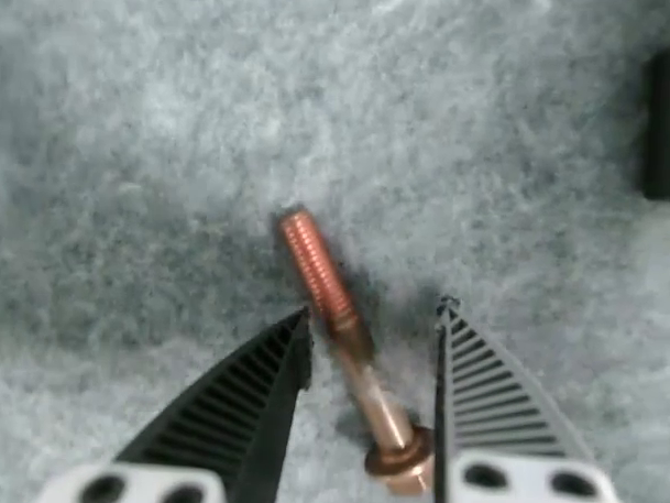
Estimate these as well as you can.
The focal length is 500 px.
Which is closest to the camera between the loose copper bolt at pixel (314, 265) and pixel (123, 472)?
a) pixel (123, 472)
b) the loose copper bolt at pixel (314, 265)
a) pixel (123, 472)
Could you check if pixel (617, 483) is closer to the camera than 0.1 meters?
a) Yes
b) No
b) No
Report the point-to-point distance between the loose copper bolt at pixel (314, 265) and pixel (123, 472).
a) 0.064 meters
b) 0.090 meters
a) 0.064 meters
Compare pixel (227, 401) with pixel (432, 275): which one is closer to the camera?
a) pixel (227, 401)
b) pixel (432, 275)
a) pixel (227, 401)
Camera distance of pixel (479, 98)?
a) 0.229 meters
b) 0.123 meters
b) 0.123 meters
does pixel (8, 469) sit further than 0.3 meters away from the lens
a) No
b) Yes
a) No
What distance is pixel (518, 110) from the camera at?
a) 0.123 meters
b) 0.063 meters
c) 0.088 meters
a) 0.123 meters
